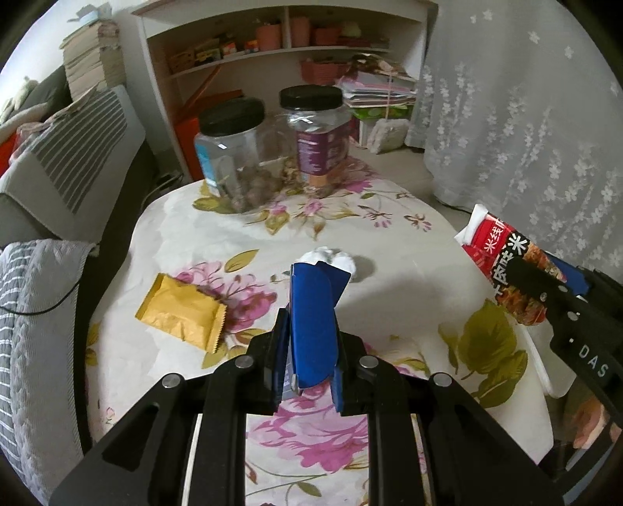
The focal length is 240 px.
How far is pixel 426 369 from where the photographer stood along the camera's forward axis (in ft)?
0.718

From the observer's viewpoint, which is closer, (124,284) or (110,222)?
(124,284)

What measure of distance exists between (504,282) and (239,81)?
119.4 centimetres

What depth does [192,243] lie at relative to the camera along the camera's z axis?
33.3 centimetres

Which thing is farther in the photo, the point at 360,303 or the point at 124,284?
the point at 124,284

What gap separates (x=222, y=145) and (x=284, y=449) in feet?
1.159

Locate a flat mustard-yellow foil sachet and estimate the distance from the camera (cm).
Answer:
(180, 313), 25.4 cm

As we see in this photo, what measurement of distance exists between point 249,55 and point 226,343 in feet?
3.281

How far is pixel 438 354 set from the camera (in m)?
0.228

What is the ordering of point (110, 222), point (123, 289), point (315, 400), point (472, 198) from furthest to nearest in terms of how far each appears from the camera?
point (472, 198), point (110, 222), point (123, 289), point (315, 400)

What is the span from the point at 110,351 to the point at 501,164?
3.211 ft

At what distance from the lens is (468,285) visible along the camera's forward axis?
274mm

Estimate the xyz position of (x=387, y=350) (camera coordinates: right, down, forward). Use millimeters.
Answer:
(88, 102, 237)

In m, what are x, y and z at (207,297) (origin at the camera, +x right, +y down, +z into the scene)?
(-0.116, 0.047, 0.261)

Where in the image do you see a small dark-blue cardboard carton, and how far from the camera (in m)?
[312,331], 0.086 m

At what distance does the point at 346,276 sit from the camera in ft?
0.434

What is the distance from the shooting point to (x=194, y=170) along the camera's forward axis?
0.783 meters

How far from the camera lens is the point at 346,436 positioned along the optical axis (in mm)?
186

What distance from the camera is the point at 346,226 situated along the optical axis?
0.339 m
